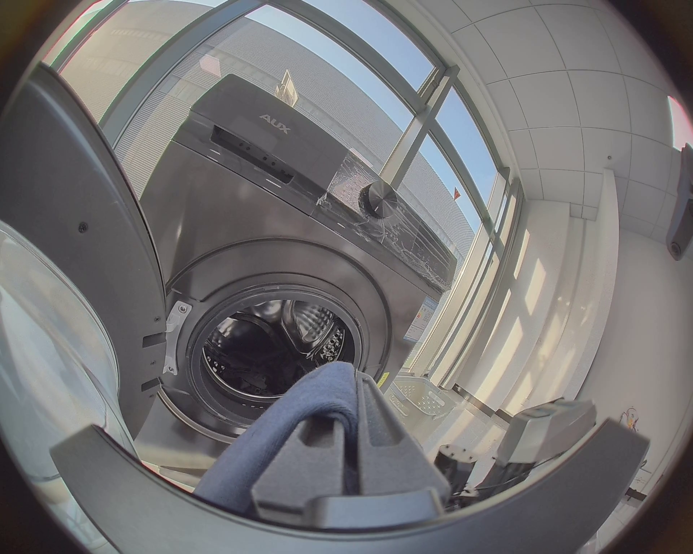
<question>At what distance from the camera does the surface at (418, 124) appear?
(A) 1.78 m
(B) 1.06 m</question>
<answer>B</answer>
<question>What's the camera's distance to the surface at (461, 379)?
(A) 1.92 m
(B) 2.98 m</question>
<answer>A</answer>
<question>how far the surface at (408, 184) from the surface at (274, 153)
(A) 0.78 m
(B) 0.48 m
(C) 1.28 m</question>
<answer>C</answer>
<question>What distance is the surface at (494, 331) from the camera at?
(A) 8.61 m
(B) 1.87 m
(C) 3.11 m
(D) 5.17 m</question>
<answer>B</answer>
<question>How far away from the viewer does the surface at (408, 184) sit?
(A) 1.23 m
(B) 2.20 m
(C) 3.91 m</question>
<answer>A</answer>
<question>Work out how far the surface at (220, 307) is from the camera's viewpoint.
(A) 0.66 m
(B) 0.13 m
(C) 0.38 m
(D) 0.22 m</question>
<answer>D</answer>
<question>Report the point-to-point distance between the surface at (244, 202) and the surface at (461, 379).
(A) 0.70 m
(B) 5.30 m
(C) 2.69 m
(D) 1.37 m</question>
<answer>C</answer>
